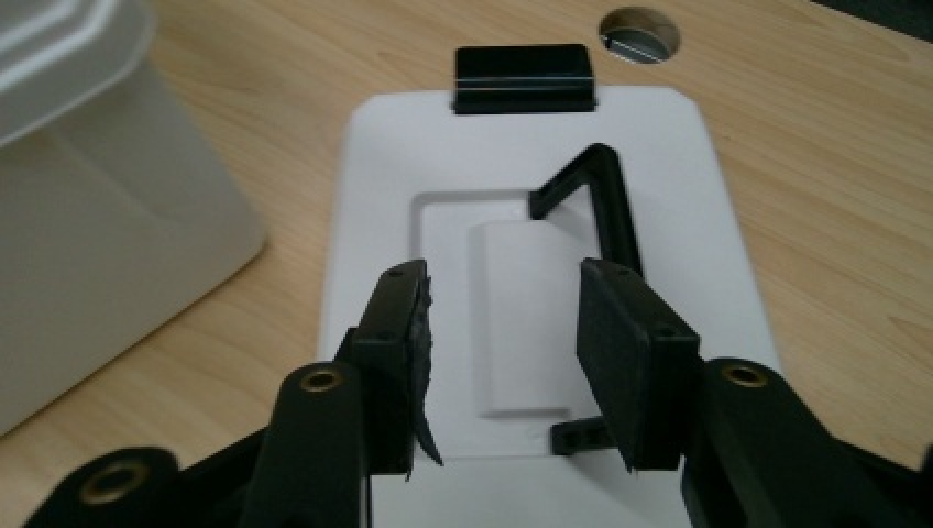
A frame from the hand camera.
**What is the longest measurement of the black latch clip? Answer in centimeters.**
6.3

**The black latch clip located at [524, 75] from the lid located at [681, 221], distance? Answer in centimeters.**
9.6

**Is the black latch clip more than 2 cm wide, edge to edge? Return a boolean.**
true

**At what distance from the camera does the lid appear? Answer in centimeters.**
20.9

